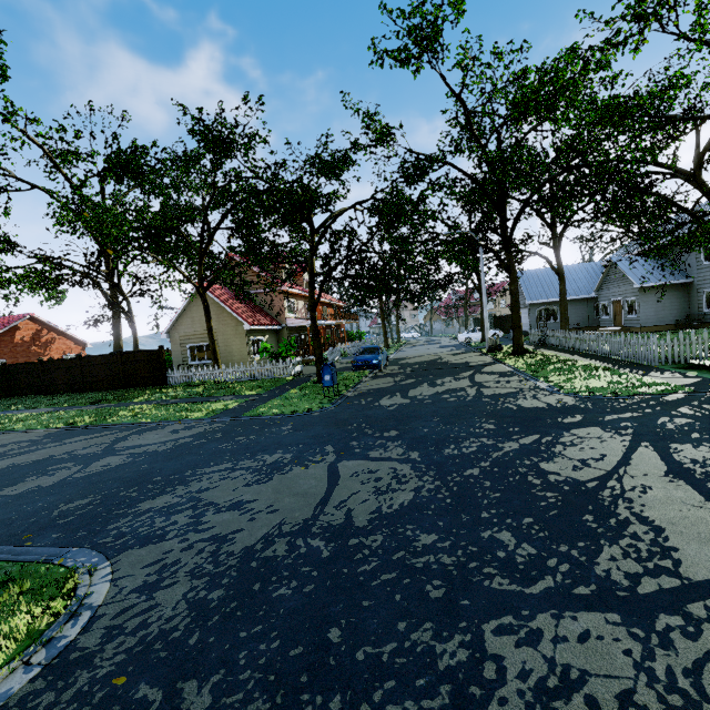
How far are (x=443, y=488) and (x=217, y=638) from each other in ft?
10.8

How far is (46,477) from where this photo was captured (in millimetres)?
7449

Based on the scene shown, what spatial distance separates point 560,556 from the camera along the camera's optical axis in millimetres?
3449

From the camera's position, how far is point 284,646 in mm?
2758

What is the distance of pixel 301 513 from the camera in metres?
4.82

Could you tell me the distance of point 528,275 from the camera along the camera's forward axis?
35906mm

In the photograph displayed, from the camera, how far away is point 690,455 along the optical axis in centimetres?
537

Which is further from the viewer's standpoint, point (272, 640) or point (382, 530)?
point (382, 530)

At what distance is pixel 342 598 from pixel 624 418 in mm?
7172

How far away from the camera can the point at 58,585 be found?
3.80 meters

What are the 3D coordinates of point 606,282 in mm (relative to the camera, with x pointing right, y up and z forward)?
(20737, 5997, 29297)

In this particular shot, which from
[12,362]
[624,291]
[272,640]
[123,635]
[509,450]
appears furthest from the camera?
[12,362]

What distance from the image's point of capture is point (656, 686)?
86.6 inches

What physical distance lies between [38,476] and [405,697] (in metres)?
8.85

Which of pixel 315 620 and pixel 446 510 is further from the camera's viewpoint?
pixel 446 510

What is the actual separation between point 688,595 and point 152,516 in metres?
6.10

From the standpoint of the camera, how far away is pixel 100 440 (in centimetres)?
1026

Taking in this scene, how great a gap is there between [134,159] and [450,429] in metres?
35.3

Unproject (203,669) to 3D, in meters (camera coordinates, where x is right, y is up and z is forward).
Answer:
(-1.12, -2.33, 2.63)

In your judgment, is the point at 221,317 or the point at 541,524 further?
the point at 221,317

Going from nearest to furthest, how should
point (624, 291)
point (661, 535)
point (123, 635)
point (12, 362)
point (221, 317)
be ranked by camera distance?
point (123, 635)
point (661, 535)
point (221, 317)
point (624, 291)
point (12, 362)

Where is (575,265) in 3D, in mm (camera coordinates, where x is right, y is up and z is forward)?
(21982, 8915, 35438)

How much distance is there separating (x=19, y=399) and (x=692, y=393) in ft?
105
